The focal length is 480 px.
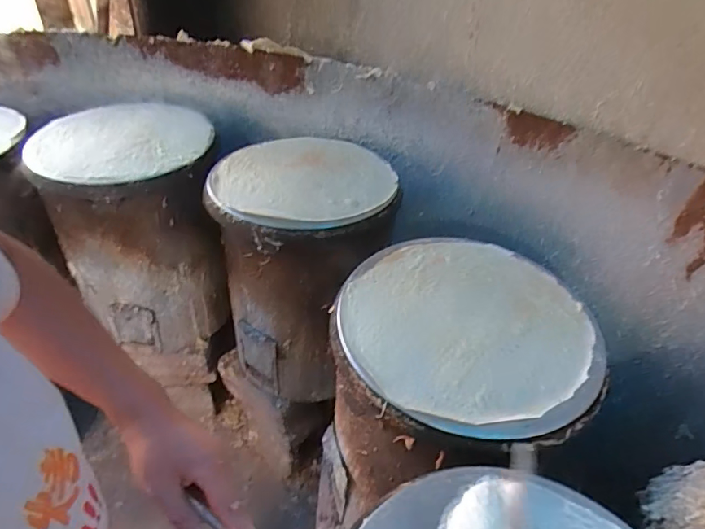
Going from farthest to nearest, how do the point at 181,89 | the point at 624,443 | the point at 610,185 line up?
the point at 181,89, the point at 624,443, the point at 610,185

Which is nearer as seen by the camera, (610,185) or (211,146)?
(610,185)

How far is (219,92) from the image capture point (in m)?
1.36

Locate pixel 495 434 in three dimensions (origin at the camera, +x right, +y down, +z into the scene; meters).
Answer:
(0.170, 0.201, 0.572)

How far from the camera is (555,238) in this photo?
1.05m

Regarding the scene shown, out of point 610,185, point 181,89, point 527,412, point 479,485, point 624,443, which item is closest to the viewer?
point 479,485

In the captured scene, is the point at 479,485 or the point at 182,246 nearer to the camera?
the point at 479,485

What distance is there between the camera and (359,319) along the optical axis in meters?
0.70

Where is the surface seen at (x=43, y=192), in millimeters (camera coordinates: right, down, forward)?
(-663, -155, 1035)

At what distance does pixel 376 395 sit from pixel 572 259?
2.118 feet

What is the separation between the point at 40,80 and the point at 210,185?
908mm

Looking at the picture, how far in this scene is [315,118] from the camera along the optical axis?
4.253 feet

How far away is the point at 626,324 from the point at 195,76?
4.209 feet

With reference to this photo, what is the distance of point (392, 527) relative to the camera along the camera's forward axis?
48.0 cm

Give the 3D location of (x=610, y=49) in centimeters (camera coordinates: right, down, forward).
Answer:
(47.0, -39.3, 88.0)

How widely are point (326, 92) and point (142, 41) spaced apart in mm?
601

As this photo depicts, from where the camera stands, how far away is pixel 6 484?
0.837ft

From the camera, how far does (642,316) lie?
0.99 meters

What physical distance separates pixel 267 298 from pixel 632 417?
0.83 meters

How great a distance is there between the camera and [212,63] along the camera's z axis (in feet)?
4.40

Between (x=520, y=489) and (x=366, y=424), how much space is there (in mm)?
239

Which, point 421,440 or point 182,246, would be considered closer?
point 421,440

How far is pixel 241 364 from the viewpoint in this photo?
121.4 cm
